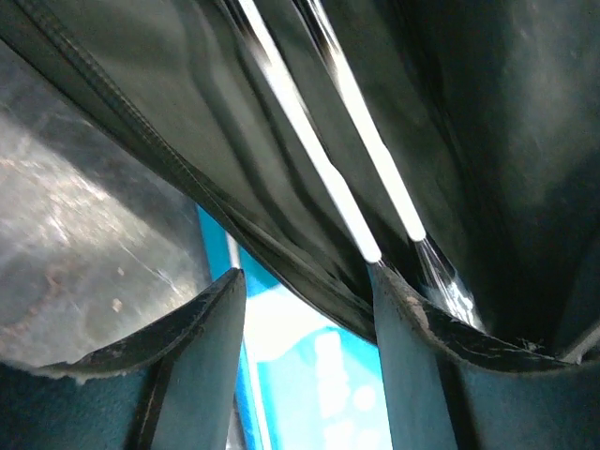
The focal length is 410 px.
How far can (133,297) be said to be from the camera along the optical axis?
0.147m

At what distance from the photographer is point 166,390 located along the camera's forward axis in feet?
0.220

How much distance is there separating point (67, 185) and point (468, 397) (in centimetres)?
12.7

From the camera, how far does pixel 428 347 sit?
0.252ft

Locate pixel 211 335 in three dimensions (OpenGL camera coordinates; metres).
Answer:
(-0.021, -0.026, -0.097)

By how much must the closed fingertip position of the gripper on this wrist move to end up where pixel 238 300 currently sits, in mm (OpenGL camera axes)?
(-23, -5, 19)

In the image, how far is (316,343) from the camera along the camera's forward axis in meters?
0.189

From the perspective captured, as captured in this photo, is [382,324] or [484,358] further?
[382,324]

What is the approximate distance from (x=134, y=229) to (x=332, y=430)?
0.134 meters

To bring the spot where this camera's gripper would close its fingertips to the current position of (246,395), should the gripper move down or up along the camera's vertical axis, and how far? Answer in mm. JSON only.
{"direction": "down", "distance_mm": 52}

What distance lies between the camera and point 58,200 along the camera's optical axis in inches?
5.05

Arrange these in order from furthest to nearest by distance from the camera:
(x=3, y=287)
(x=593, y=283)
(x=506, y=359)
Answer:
(x=593, y=283) > (x=3, y=287) > (x=506, y=359)

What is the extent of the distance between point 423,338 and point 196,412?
0.161 ft

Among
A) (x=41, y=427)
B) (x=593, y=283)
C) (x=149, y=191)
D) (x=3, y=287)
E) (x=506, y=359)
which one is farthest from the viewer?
(x=593, y=283)

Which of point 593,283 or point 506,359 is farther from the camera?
point 593,283

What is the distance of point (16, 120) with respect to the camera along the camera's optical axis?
0.120 meters

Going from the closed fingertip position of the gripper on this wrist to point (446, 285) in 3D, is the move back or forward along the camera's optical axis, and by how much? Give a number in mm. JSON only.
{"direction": "forward", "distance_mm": 29}

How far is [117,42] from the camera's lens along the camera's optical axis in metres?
0.119

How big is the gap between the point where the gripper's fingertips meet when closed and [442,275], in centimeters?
6.6

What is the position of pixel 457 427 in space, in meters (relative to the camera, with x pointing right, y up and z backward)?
(0.024, -0.031, -0.061)

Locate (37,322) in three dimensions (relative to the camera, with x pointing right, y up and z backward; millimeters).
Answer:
(-80, -30, -126)

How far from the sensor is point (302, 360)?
0.601 ft

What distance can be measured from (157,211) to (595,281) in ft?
0.601

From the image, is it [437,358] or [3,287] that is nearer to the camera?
[437,358]

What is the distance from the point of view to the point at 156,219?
152 millimetres
